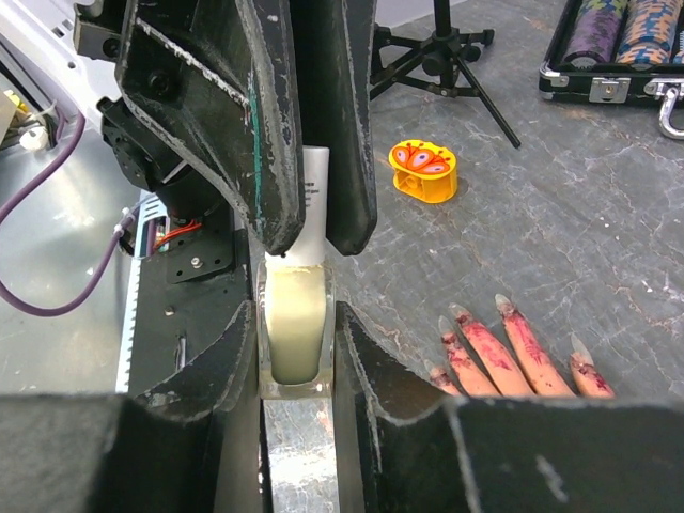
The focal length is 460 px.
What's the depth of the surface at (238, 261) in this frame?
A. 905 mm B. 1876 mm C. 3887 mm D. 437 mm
D.
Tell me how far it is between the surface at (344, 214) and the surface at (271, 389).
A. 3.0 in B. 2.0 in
B.
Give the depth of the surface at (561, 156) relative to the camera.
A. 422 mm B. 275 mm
A.
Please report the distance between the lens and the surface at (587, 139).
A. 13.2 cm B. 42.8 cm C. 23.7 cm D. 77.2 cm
B.
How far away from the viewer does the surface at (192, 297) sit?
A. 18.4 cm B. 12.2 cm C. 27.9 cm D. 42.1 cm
D.
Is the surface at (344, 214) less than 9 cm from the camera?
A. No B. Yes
A.
